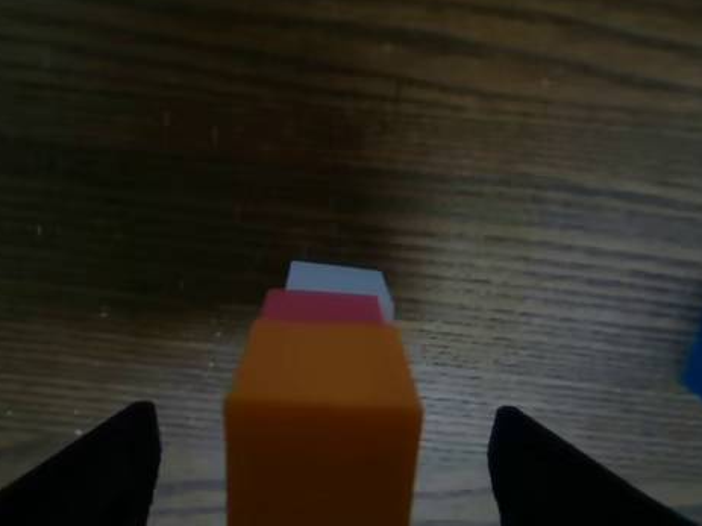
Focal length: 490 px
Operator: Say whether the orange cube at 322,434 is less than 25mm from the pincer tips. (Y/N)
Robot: N
